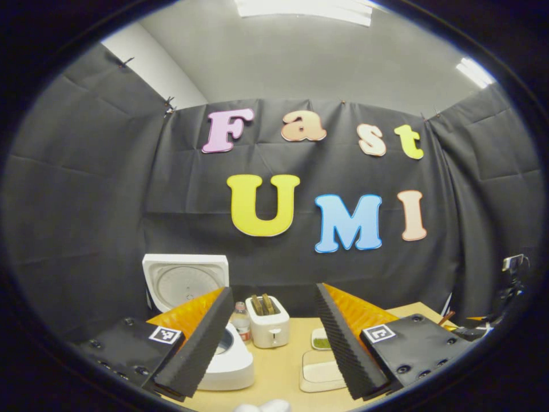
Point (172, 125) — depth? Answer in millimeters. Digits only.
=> 1005
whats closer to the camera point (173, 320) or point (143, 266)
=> point (173, 320)
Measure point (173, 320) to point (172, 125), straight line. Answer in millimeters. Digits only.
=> 1338
